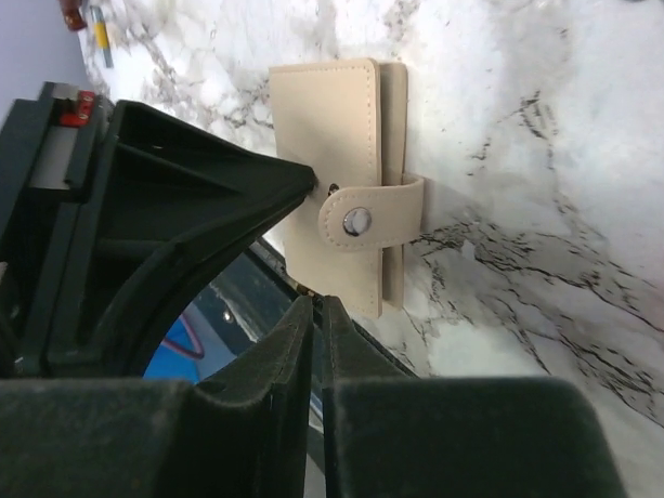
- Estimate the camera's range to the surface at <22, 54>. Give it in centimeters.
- around 57.2 cm
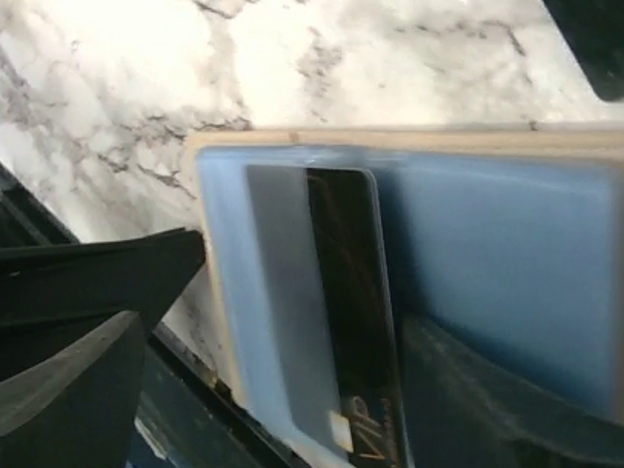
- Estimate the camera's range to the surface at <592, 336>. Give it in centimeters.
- around 10.2 cm
